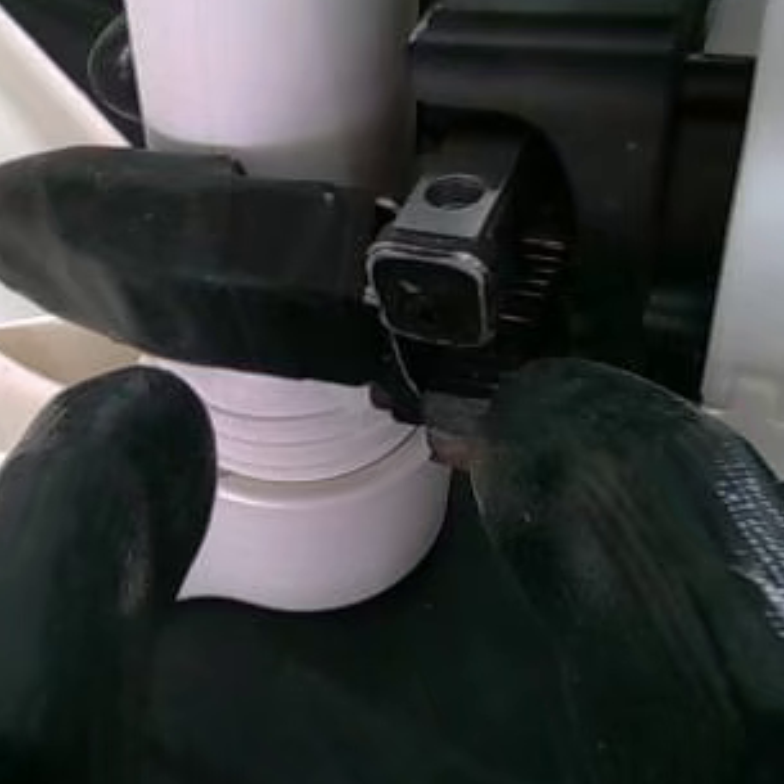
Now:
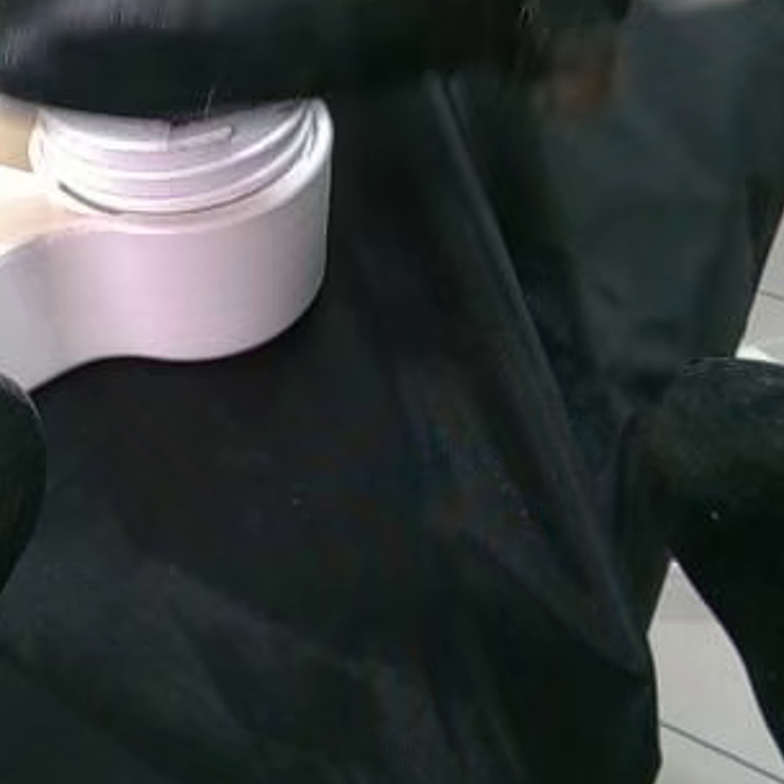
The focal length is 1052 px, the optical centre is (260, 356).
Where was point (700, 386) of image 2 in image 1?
on the gripper
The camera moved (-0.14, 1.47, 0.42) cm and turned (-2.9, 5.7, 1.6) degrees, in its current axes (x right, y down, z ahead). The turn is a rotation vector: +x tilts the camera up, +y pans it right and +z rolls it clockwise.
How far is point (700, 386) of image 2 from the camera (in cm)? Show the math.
Same point in image 1: it moves with the camera, so can't triangulate
Estimated depth ≈ 9.3 cm
